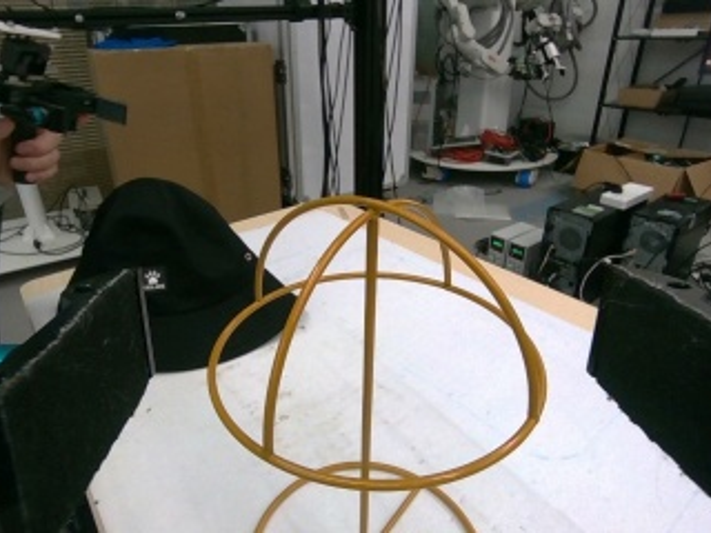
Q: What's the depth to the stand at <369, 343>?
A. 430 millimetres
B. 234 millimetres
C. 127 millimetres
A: B
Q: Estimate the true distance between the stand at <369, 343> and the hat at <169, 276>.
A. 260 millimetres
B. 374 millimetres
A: B
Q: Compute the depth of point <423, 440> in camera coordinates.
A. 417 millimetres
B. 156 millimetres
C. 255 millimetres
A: A
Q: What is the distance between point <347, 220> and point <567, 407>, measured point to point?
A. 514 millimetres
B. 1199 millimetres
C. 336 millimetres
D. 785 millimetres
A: A
